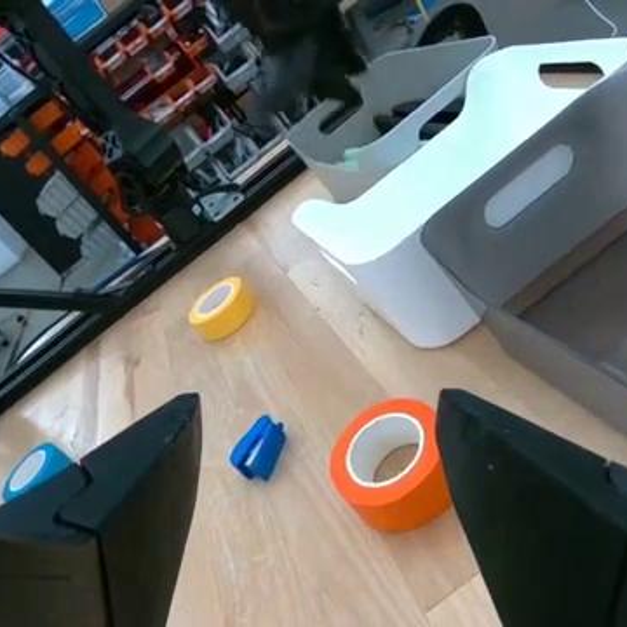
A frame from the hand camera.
Suppose a light puff of air blows the orange tape @ (397, 504) slightly toward the camera's left. Do the orange tape @ (397, 504) and the yellow tape @ (220, 312) end up further apart or closer together?
Options: closer together | further apart
closer together
Would an on-camera flash light the yellow tape @ (220, 312) more strongly than the orange tape @ (397, 504)?
Options: no | yes
no
Claim one: the yellow tape @ (220, 312) sits left of the orange tape @ (397, 504). Claim two: the yellow tape @ (220, 312) sits right of the orange tape @ (397, 504). Which claim is false, the first claim or the second claim?
Options: the first claim | the second claim
the second claim
In pixel coordinates with the origin at the top-left and y increasing downward, which has the smaller y value: the yellow tape @ (220, 312) or the orange tape @ (397, 504)?
Options: the orange tape | the yellow tape
the yellow tape
